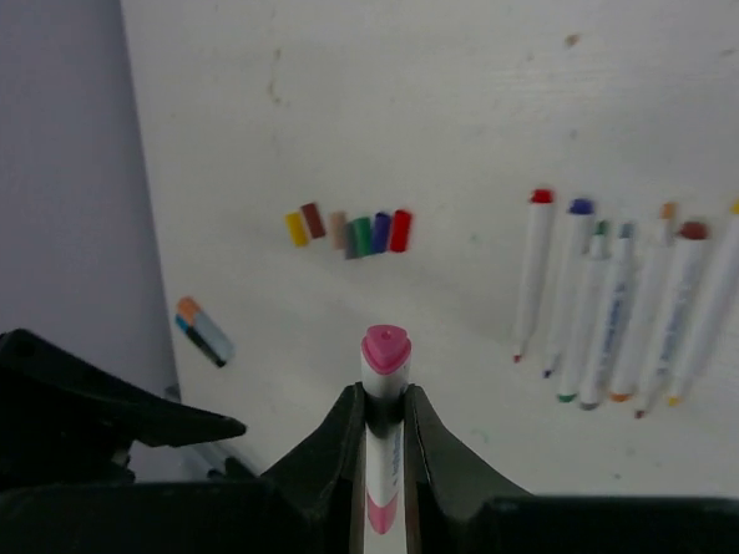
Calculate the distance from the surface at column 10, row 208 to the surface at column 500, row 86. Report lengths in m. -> About 0.604 metres.
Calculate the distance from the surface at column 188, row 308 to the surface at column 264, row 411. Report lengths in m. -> About 0.179 metres.
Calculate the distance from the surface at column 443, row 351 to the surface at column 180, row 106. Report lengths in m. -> About 0.414 metres.
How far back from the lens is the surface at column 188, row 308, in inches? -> Somewhere near 26.0 inches.
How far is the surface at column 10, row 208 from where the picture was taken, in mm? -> Approximately 606 millimetres.
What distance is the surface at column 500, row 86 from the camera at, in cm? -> 28.2 centimetres or so.
